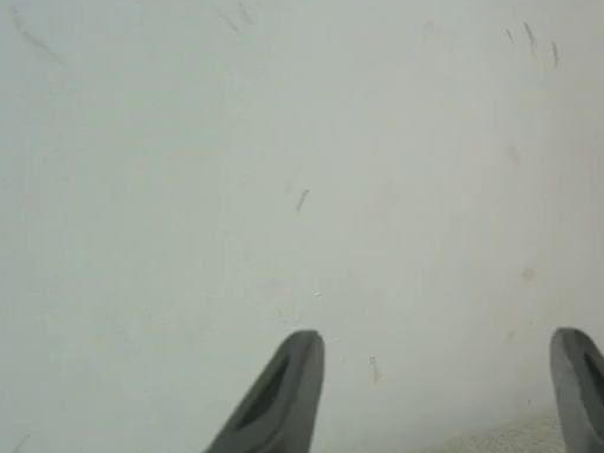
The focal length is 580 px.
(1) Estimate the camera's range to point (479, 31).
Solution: 36.1 cm
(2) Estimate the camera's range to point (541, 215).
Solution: 39.3 cm
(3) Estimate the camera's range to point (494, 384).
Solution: 42.2 cm
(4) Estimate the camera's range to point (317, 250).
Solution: 38.7 cm
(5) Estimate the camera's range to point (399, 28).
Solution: 35.8 cm
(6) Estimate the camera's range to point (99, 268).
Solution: 38.0 cm
